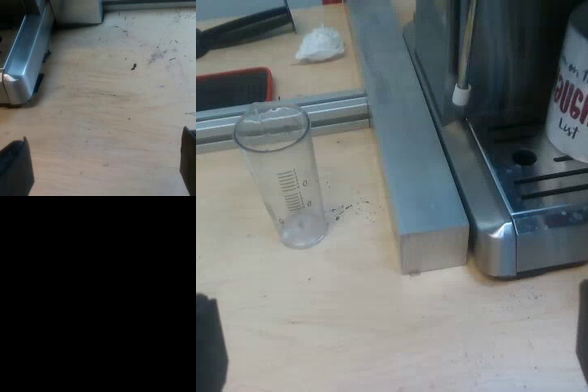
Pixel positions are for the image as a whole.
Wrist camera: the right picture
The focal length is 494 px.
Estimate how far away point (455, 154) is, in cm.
39.6
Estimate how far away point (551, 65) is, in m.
0.392
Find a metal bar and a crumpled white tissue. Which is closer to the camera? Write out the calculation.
Metal bar: at (401, 139), depth ≈ 41.4 cm
Crumpled white tissue: at (319, 42), depth ≈ 57.3 cm
Compare the depths: 41.4 < 57.3
Closer: metal bar
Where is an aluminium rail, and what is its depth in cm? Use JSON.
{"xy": [221, 127], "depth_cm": 47.0}
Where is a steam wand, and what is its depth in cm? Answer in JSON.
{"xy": [465, 57], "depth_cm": 37.0}
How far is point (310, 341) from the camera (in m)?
0.346
